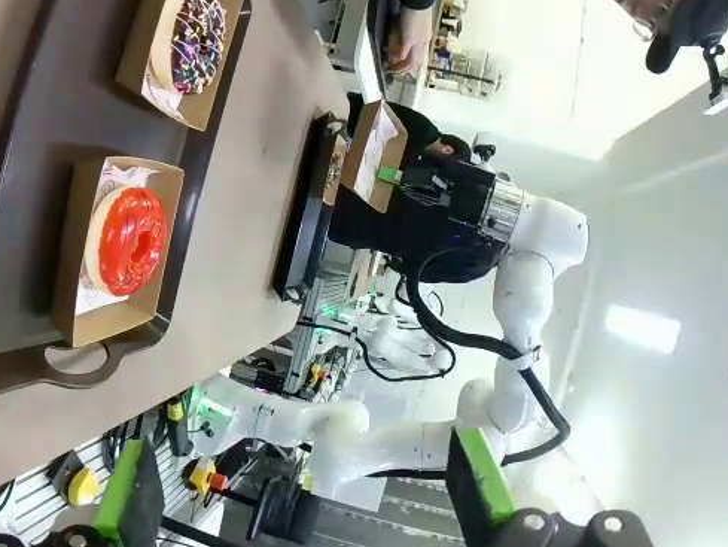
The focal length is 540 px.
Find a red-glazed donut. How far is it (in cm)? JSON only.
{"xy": [127, 242], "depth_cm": 41.2}
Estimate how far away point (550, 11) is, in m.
4.361
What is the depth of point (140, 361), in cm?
56.8
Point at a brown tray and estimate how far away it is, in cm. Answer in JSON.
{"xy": [70, 112], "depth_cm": 34.9}
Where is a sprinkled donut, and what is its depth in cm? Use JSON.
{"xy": [200, 23], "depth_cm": 42.1}
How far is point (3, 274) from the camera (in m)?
0.325
